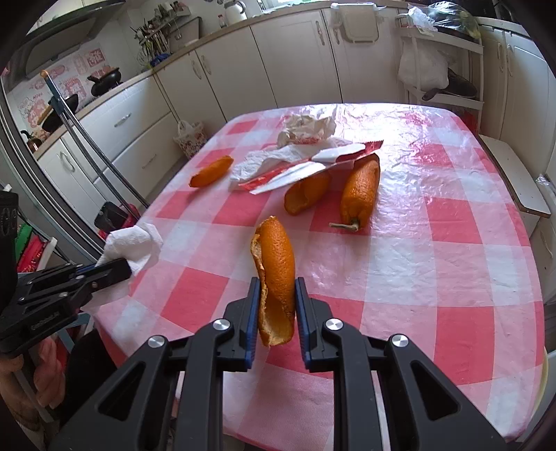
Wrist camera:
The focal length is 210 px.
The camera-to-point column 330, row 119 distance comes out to 23.2cm.
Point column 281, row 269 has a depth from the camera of 11.6cm.
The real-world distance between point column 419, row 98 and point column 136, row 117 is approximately 147.8cm.
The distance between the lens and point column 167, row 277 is 19.3cm.
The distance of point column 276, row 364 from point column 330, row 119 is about 25.9cm.
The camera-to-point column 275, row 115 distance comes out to 39.3cm.
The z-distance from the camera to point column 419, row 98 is 58.5cm.
